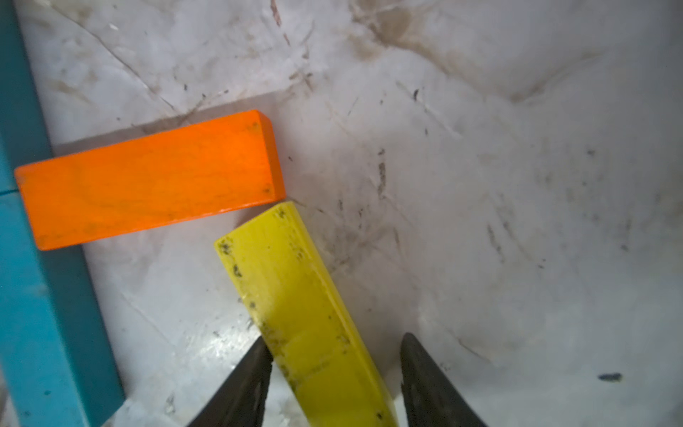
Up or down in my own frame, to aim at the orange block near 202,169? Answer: up
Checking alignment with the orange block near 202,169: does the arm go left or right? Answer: left
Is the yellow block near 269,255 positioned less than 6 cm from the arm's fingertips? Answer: Yes.
